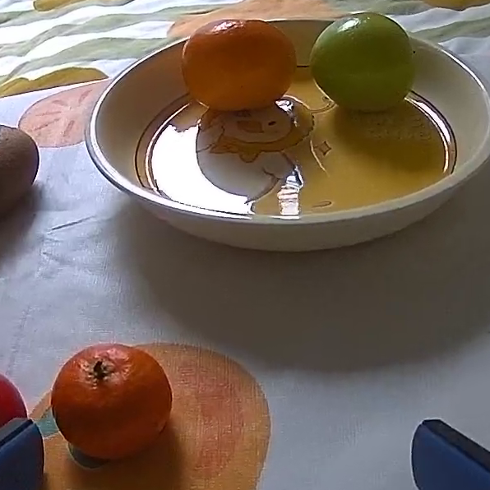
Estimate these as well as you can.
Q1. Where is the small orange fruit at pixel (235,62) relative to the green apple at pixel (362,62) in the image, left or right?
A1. left

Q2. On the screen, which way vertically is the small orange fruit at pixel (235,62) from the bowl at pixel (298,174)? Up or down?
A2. up

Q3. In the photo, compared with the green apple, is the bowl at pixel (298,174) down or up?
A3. down

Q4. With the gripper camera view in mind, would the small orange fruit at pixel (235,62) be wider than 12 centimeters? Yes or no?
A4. no

